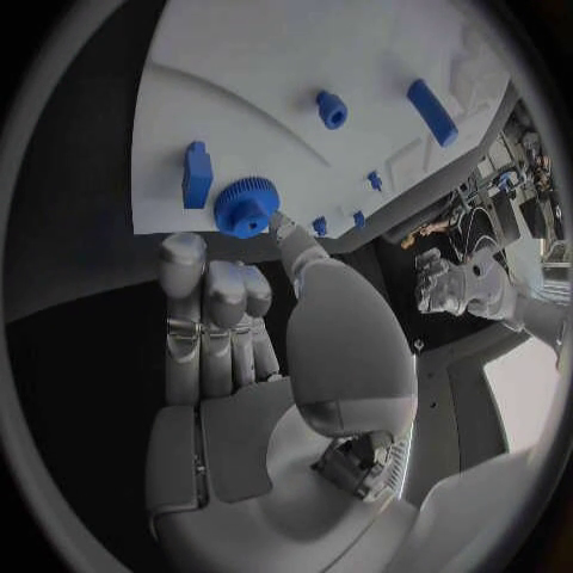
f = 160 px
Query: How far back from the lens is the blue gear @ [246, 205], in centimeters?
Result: 11.6
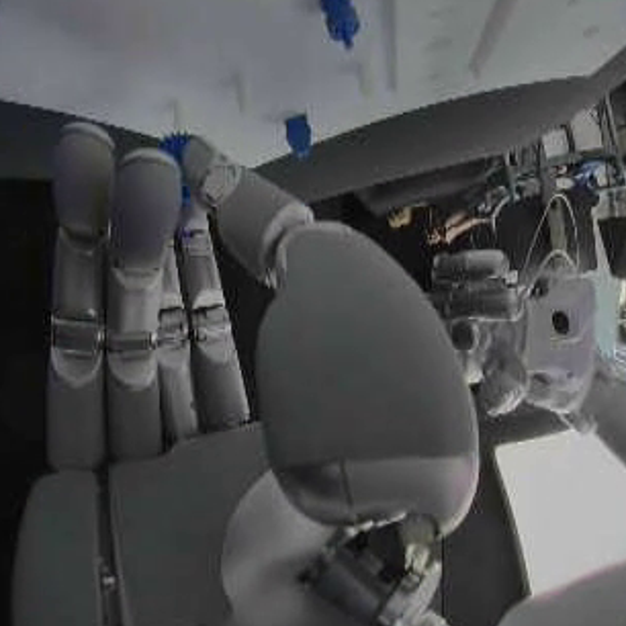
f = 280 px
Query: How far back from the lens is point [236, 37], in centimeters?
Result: 9.4
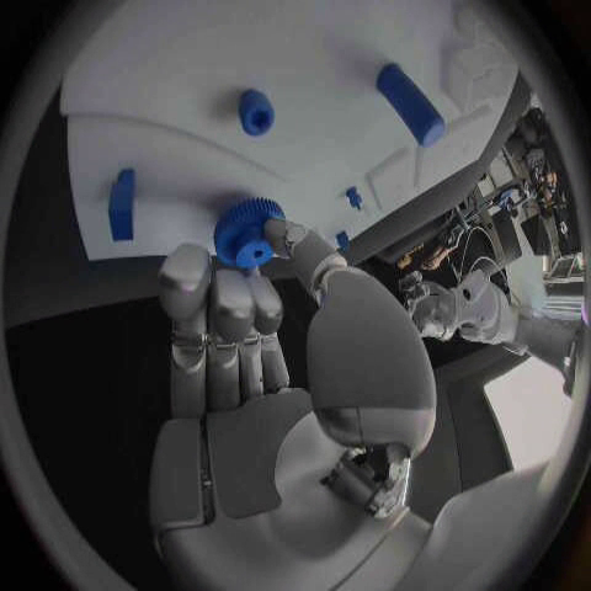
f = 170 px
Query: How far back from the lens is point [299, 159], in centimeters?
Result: 9.8
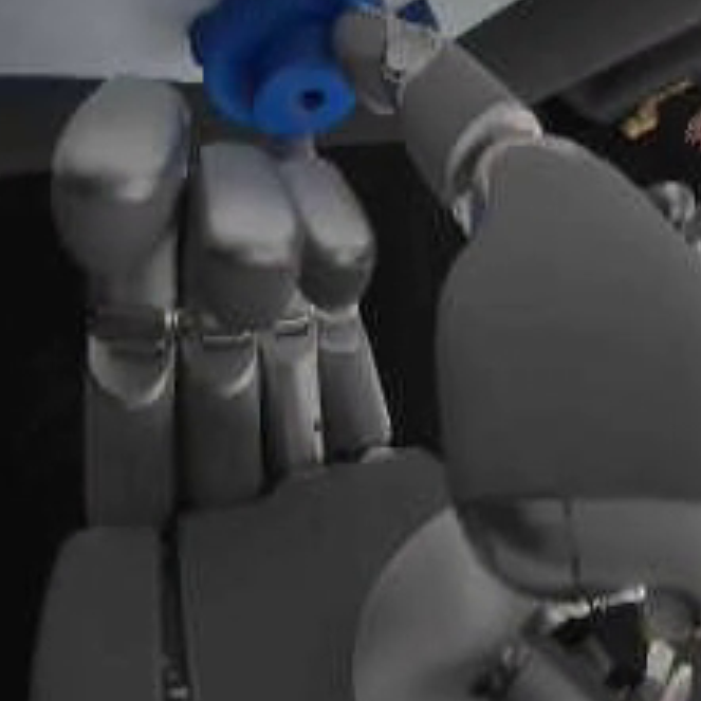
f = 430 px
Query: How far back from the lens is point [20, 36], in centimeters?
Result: 9.9
